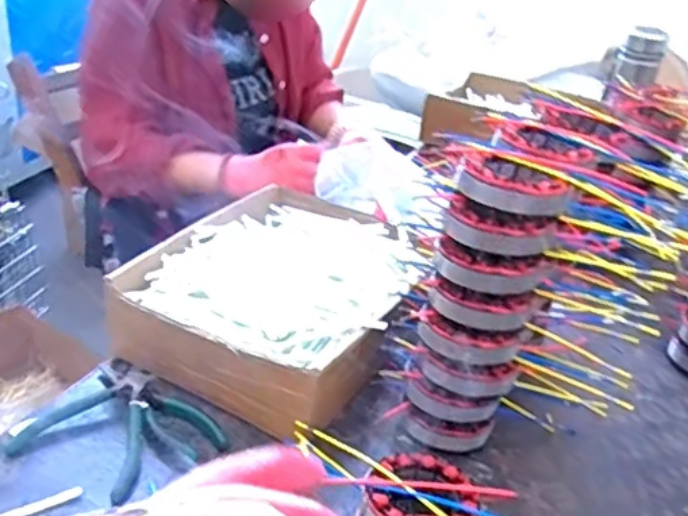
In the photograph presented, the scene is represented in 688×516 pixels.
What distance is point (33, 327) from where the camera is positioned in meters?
1.30

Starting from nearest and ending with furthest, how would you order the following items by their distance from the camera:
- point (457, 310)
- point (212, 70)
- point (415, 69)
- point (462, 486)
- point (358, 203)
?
point (462, 486)
point (457, 310)
point (358, 203)
point (212, 70)
point (415, 69)

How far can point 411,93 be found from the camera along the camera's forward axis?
5.414 ft

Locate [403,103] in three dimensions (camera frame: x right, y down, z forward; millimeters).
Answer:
(122, -326, 1672)

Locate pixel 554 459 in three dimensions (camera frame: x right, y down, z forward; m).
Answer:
(0.192, 0.187, 0.714)

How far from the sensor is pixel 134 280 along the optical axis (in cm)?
73.7

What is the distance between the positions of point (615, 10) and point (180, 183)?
53.86 inches

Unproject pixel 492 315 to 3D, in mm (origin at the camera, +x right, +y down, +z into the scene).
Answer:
(120, 48, 636)

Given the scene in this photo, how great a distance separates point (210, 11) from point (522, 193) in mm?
666

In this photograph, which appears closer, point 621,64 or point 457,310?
point 457,310

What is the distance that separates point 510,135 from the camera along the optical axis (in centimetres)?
68.2

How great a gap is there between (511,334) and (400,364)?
0.10 metres

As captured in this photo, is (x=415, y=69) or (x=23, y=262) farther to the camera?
(x=415, y=69)

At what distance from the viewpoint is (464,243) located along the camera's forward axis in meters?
0.64

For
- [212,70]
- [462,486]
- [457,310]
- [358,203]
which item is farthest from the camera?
[212,70]

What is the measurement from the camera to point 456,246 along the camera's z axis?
2.114 feet

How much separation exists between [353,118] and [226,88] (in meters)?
0.43

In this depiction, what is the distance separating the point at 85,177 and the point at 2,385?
38.3 cm

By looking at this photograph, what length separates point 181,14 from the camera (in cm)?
109.7

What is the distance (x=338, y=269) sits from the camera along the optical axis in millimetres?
809

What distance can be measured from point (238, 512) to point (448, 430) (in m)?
0.46

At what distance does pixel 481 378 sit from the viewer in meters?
0.67

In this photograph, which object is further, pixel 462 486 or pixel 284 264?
pixel 284 264
